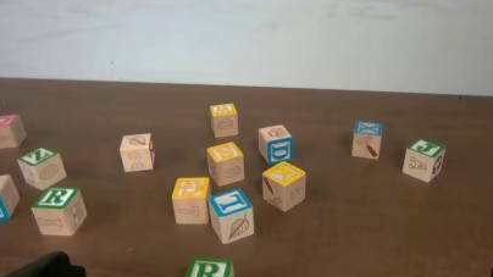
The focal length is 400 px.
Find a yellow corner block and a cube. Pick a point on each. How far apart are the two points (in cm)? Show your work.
Yellow corner block: pixel (192, 187), depth ≈ 35.4 cm
Cube: pixel (59, 206), depth ≈ 33.8 cm
Gap across the image ≈ 11.2 cm
Depth gap = 35.4 - 33.8 = 1.6 cm
Total distance = √(gap across the image² + depth gap²) = √(11.2² + 1.6²) = 11.3 cm
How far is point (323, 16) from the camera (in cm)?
56.7
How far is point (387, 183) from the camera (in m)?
0.409
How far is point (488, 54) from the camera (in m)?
0.562
